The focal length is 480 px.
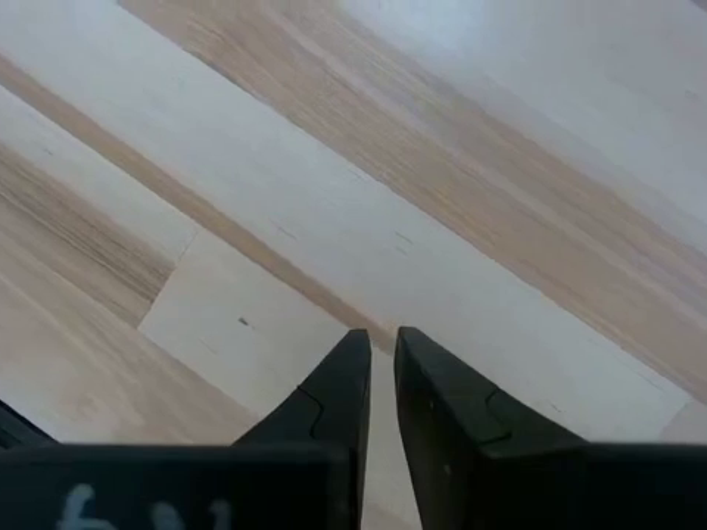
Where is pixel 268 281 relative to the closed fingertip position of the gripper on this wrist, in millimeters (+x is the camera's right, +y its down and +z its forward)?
(-33, -14, 46)

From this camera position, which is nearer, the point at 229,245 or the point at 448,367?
the point at 448,367

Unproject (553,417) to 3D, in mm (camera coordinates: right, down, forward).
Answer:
(62, 48, 152)

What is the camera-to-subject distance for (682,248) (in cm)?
14.4

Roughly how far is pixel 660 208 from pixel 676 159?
0.014 m

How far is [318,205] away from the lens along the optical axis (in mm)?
152

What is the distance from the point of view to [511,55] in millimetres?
143

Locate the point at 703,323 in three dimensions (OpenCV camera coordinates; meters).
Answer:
(0.103, 0.017, 0.146)

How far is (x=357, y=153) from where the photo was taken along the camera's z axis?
14.9cm

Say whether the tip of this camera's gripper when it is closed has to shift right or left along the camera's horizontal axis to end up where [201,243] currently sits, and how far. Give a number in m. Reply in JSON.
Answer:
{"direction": "left", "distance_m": 0.056}

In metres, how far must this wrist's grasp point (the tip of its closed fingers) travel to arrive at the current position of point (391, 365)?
0.047

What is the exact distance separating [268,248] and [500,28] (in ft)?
0.314

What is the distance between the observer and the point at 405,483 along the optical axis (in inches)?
6.22

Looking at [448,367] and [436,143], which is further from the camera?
[436,143]

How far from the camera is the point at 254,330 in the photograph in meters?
0.157

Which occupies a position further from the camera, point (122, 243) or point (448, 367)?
point (122, 243)

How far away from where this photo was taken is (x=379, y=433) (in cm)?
15.7

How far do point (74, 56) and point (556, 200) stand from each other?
0.160 m

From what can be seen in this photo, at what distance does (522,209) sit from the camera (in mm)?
147

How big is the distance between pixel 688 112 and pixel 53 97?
197 mm

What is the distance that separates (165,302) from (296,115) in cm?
7.5

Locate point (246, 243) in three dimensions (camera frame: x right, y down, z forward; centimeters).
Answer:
(-3.5, -0.7, 15.5)

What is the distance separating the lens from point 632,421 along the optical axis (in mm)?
150

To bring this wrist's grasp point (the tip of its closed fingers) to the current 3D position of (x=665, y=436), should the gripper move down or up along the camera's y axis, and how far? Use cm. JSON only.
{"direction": "down", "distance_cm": 3.3}

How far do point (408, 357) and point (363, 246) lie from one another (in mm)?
64
